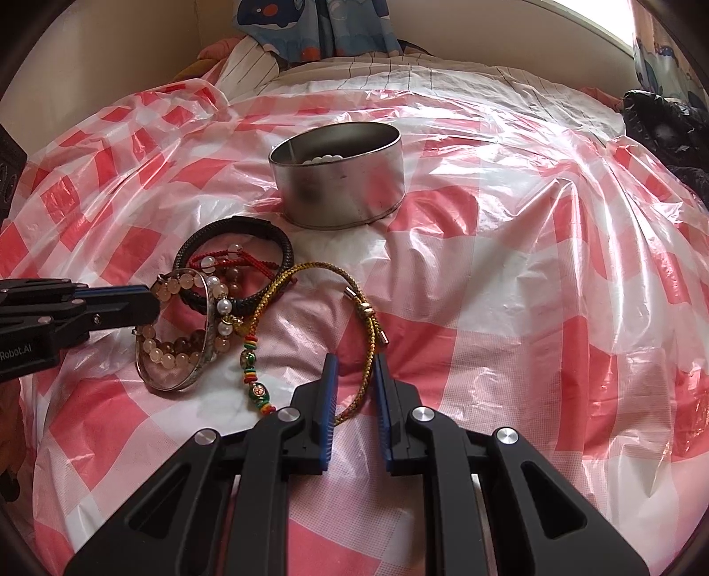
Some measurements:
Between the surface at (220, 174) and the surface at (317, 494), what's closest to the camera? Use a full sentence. Of the surface at (220, 174) and the surface at (317, 494), nearest the camera position is the surface at (317, 494).
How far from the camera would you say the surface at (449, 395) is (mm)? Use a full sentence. The distance between the camera and the surface at (449, 395) comes out to 101 mm.
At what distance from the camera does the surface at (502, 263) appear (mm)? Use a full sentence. The camera is separated from the surface at (502, 263) by 128 mm.
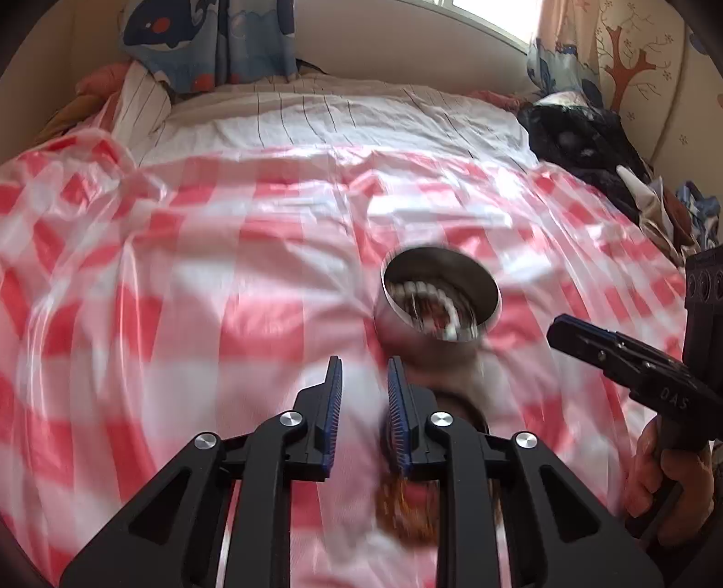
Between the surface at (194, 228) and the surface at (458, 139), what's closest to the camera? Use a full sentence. Of the surface at (194, 228) and the surface at (458, 139), nearest the camera position is the surface at (194, 228).
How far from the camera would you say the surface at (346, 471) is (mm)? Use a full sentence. The distance between the camera and the surface at (346, 471) comes out to 143 mm.
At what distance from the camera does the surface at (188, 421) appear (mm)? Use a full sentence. The camera is separated from the surface at (188, 421) by 133 mm.
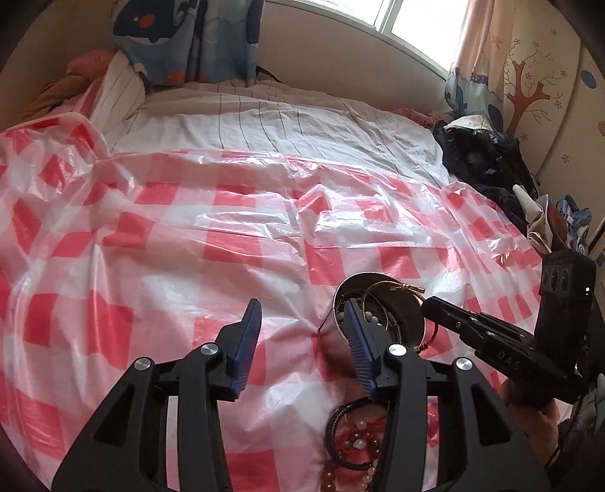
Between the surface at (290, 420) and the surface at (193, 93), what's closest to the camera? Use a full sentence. Of the surface at (290, 420) and the surface at (193, 93), nearest the camera position is the surface at (290, 420).
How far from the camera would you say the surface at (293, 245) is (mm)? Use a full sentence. The distance between the camera and the surface at (293, 245) comes out to 262 mm.
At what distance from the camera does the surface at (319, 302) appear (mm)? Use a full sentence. The camera is separated from the surface at (319, 302) by 240 mm.
